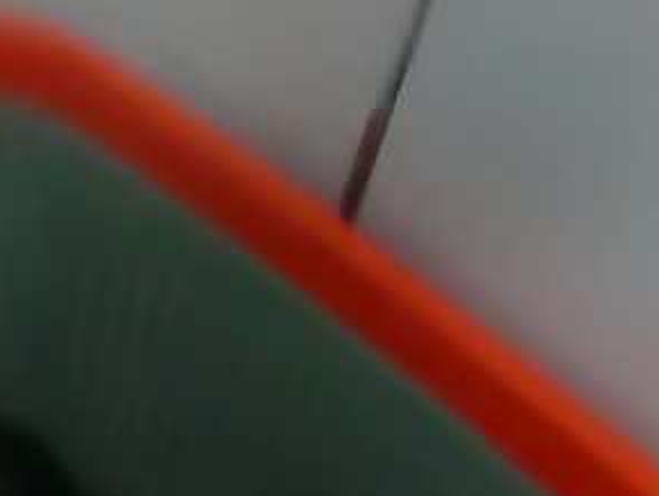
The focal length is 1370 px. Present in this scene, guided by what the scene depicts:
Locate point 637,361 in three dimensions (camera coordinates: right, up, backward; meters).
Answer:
(0.073, -0.027, -0.334)

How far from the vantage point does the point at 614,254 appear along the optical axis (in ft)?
1.08

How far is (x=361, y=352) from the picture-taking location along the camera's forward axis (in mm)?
360

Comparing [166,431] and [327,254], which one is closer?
[327,254]

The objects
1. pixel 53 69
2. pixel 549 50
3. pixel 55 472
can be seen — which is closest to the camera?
pixel 549 50

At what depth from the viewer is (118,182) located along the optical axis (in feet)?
1.31

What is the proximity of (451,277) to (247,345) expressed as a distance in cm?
6.3

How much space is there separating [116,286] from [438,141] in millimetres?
119

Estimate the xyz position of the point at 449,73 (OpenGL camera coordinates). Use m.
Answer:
(0.029, 0.043, -0.347)

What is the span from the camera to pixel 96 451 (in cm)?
46.5

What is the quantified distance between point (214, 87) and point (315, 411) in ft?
0.34

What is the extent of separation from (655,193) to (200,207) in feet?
0.42

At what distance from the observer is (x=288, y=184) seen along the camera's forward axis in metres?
0.37

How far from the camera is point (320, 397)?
1.238ft

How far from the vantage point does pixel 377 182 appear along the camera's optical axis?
0.38m

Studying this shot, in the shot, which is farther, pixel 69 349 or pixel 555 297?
pixel 69 349

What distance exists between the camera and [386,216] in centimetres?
37.6

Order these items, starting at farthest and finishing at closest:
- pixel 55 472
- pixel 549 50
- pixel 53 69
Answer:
pixel 55 472 > pixel 53 69 > pixel 549 50

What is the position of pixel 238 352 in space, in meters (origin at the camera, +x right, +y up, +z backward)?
(-0.026, -0.030, -0.393)

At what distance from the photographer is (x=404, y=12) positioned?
1.156 feet

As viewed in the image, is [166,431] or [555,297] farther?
[166,431]

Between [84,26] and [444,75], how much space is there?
0.502 ft
